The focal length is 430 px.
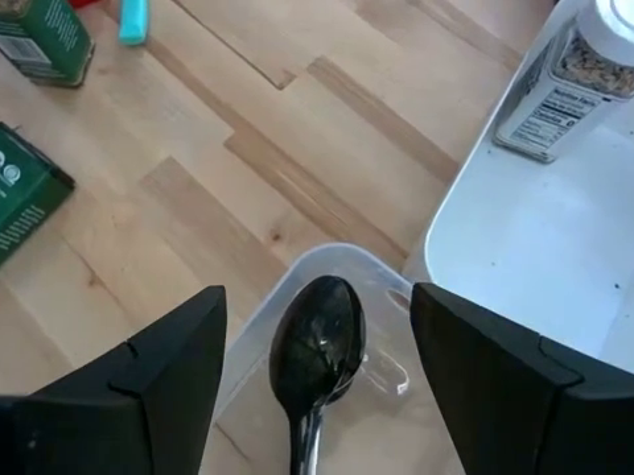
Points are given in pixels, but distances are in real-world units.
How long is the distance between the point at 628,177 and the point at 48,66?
0.390m

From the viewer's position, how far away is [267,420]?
0.809ft

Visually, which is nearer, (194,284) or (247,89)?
(194,284)

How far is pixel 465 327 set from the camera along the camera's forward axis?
0.089 meters

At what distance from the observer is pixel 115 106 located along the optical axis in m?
0.295

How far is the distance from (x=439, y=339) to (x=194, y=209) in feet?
0.690

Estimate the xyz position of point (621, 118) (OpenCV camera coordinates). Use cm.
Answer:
(20.5, -8.1, 30.2)

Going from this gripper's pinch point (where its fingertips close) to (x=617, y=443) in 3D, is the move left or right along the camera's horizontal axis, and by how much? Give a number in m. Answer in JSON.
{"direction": "right", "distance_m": 0.034}

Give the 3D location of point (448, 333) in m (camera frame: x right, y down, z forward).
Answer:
(0.029, 0.021, 0.096)

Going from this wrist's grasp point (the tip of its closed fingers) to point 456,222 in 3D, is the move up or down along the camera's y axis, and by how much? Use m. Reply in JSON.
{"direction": "up", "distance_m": 0.028}

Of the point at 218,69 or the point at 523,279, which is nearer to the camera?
the point at 523,279

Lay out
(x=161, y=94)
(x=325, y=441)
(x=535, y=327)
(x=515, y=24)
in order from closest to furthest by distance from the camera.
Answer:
(x=325, y=441)
(x=535, y=327)
(x=161, y=94)
(x=515, y=24)

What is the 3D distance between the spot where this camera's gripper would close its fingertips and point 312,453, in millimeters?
154

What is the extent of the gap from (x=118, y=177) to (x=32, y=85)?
10.2 centimetres

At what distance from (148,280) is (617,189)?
308mm

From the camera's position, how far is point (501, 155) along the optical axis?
29.2 cm

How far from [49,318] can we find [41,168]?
0.304 ft

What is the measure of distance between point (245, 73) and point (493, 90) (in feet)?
0.581

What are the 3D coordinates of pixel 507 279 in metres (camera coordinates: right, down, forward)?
(0.117, 0.026, 0.273)

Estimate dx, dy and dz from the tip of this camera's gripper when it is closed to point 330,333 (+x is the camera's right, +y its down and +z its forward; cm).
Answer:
(0.3, 2.7, 9.4)

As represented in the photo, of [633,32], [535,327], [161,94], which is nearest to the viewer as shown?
[633,32]

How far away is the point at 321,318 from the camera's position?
20.4 cm

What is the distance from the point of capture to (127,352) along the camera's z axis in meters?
0.069

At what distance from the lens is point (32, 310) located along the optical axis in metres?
0.255

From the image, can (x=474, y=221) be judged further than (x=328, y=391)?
Yes

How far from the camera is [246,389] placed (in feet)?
0.821

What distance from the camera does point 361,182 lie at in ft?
0.946
